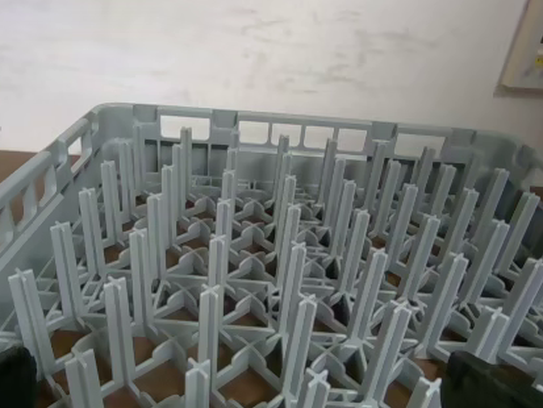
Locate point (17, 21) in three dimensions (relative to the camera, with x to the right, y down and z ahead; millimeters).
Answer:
(-323, -232, 520)

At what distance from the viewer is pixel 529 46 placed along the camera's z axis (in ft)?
1.88

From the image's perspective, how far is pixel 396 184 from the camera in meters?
0.49

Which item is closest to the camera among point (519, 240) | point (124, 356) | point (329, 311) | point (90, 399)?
point (90, 399)

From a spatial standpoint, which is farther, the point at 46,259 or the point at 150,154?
the point at 150,154

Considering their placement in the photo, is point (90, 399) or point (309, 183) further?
point (309, 183)

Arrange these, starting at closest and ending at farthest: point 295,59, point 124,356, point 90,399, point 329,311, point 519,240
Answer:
point 90,399
point 124,356
point 329,311
point 519,240
point 295,59

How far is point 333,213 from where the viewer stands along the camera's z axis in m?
0.47

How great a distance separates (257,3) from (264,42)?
0.155 feet

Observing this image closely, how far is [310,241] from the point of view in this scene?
0.44m

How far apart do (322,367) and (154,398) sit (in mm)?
113

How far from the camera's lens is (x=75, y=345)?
0.28m

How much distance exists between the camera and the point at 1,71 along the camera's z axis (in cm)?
54.6

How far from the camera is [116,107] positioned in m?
0.49

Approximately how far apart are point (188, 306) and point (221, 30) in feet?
1.20

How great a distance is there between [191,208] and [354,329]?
0.22 metres

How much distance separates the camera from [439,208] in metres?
0.52

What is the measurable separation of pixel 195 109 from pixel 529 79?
17.44 inches

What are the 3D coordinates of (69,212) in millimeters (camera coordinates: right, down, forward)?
(-189, 8, 383)

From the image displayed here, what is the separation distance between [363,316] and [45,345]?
8.40 inches

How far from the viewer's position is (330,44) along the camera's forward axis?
22.00 inches

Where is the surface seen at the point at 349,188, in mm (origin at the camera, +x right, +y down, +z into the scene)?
(73, -14, 415)

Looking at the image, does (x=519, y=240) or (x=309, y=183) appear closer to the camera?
(x=519, y=240)
